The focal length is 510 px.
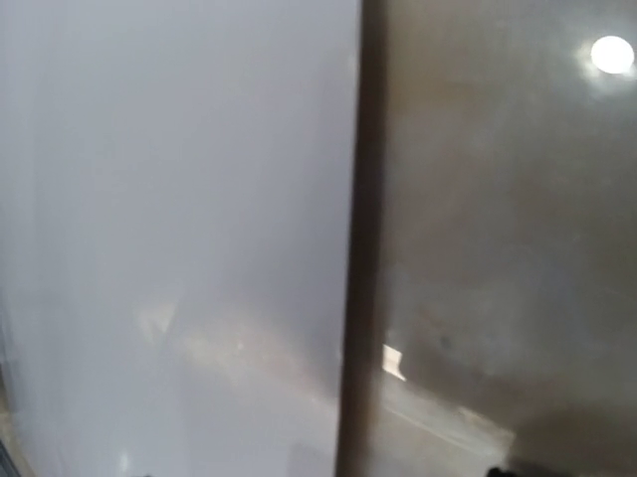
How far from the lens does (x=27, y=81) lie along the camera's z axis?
22.4 cm

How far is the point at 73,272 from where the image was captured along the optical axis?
0.21m

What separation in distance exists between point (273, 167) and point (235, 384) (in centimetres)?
6.6

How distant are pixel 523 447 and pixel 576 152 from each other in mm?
56

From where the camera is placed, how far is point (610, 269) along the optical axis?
7.6cm

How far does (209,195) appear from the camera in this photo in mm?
140

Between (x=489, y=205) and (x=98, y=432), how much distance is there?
22.1cm

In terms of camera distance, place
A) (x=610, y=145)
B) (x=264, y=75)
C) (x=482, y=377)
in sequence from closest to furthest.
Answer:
(x=610, y=145) → (x=482, y=377) → (x=264, y=75)

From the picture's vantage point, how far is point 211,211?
0.14 m

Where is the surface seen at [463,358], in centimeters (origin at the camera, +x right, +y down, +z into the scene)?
(2.9, 2.4, 9.6)

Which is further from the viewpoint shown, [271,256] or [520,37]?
[271,256]

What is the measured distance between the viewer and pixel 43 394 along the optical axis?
0.28 m

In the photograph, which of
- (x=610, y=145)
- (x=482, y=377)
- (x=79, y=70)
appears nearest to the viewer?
(x=610, y=145)

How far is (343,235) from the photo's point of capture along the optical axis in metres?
0.11

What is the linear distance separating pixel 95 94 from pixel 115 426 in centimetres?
14.3

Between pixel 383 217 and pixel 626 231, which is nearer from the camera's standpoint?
pixel 626 231

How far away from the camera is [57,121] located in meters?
0.20

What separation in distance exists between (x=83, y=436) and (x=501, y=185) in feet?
0.82

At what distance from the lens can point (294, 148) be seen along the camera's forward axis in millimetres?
117

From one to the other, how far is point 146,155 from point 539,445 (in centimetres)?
13.7

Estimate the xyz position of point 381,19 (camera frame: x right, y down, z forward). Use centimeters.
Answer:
(1.4, -4.4, 9.6)

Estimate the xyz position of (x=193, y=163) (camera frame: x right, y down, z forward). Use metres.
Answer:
(-0.034, -0.022, 0.143)
